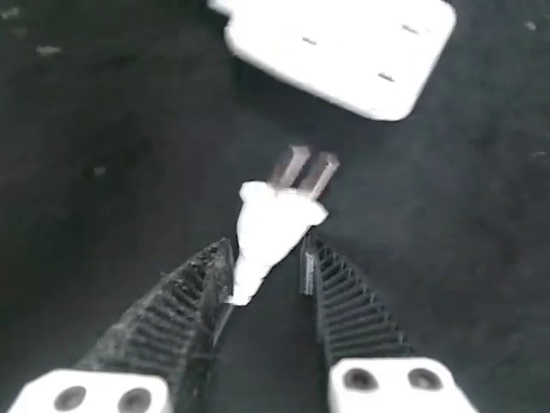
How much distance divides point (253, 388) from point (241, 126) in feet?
0.29

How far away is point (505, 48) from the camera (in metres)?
0.11

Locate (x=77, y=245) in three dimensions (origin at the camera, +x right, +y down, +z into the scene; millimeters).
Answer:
(-61, 14, 124)

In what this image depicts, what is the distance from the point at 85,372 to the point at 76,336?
0.210ft

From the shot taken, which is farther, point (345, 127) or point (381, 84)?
point (345, 127)

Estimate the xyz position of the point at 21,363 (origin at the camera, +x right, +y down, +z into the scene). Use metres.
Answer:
(-0.084, 0.055, 0.132)

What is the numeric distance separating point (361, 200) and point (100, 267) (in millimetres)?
86

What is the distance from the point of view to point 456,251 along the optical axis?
0.12 m

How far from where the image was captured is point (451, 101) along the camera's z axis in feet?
0.38

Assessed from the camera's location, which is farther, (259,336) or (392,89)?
(259,336)

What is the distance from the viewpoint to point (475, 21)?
112mm

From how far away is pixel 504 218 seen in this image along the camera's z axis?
0.405 ft

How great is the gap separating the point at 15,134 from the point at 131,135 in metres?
0.04

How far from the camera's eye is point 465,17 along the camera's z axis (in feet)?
0.37

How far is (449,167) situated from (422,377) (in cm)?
6.7

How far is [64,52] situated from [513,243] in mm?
149

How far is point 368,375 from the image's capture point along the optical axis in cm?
7.6

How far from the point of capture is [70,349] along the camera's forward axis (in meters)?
0.13

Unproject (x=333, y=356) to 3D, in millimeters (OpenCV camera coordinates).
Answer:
(13, 33, 83)

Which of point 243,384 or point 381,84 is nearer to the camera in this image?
point 381,84

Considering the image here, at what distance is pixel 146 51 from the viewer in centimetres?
11.3
